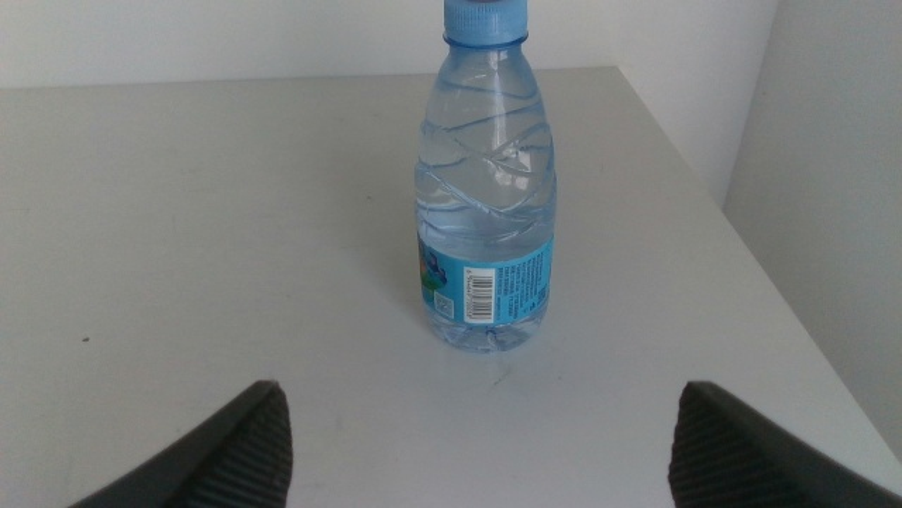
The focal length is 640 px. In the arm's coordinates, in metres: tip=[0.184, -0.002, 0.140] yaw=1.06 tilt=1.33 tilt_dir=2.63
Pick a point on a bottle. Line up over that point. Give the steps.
Bottle: pixel (484, 174)
Where the gripper would land: below the image
Gap right in the image ≈ 0.006 m
Gap up in the image ≈ 0.153 m
Image right, in the arm's axes = (cos(yaw), sin(yaw)) = (cos(1.06), sin(1.06)) = (0.489, 0.872)
Image up, in the arm's axes = (-sin(yaw), cos(yaw)) = (-0.872, 0.489)
Move = gap right × image right + gap up × image up = 0.006 × (0.489, 0.872) + 0.153 × (-0.872, 0.489) = (-0.130, 0.080) m
Target = tip + move = (0.184, -0.002) + (-0.130, 0.080) = (0.054, 0.078) m
Length of the move = √((-0.130)² + 0.080²) = 0.153 m
Lined up before the move (within 0.02 m)? 0.153 ≥ 0.02, so no
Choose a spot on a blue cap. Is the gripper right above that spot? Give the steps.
Blue cap: pixel (499, 28)
Where the gripper would land: below the image
Gap right in the image ≈ 0.010 m
Gap up in the image ≈ 0.157 m
Image right, in the arm's axes = (cos(yaw), sin(yaw)) = (cos(1.06), sin(1.06)) = (0.489, 0.872)
Image up, in the arm's axes = (-sin(yaw), cos(yaw)) = (-0.872, 0.489)
Move = gap right × image right + gap up × image up = 0.010 × (0.489, 0.872) + 0.157 × (-0.872, 0.489) = (-0.132, 0.085) m
Target = tip + move = (0.184, -0.002) + (-0.132, 0.085) = (0.052, 0.083) m
Length of the move = √((-0.132)² + 0.085²) = 0.157 m
Lined up (within 0.02 m)? 0.157 ≥ 0.02, so no
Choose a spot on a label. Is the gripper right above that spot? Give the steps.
Label: pixel (481, 294)
Where the gripper would land: below the image
Gap right in the image ≈ 0.005 m
Gap up in the image ≈ 0.148 m
Image right, in the arm's axes = (cos(yaw), sin(yaw)) = (cos(1.06), sin(1.06)) = (0.489, 0.872)
Image up, in the arm's axes = (-sin(yaw), cos(yaw)) = (-0.872, 0.489)
Move = gap right × image right + gap up × image up = 0.005 × (0.489, 0.872) + 0.148 × (-0.872, 0.489) = (-0.127, 0.077) m
Target = tip + move = (0.184, -0.002) + (-0.127, 0.077) = (0.057, 0.075) m
Length of the move = √((-0.127)² + 0.077²) = 0.149 m
Lined up (within 0.02 m)? 0.149 ≥ 0.02, so no
